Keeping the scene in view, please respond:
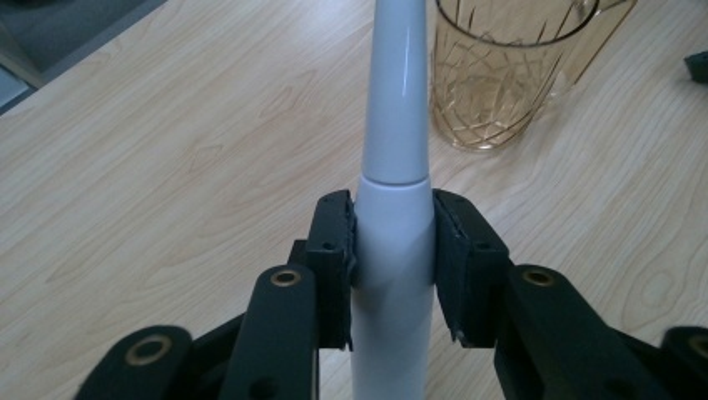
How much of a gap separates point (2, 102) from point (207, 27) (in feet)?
4.036

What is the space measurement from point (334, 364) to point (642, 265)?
0.192 metres

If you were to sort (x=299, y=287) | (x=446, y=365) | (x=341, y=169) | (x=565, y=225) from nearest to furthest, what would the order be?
(x=299, y=287), (x=446, y=365), (x=565, y=225), (x=341, y=169)

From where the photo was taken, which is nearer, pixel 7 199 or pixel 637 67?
pixel 637 67

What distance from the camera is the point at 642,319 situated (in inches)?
8.01

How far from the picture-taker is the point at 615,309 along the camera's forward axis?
0.679 ft

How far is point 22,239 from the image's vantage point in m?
0.276

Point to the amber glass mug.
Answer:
(510, 67)

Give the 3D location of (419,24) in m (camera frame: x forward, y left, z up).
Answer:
(0.079, -0.014, 0.039)

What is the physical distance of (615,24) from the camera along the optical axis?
0.201 metres

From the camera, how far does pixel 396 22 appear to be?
7.9cm

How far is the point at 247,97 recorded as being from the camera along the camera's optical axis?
0.990 feet

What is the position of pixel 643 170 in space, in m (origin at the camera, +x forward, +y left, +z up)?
(0.236, -0.190, 0.019)

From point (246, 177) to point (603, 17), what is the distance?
0.244 metres

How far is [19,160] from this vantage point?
1.006 feet

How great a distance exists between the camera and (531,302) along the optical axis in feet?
0.209

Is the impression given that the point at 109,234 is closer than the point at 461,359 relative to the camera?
No

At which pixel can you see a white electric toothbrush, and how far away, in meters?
(394, 167), 0.086 meters

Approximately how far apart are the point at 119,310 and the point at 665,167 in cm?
37.6
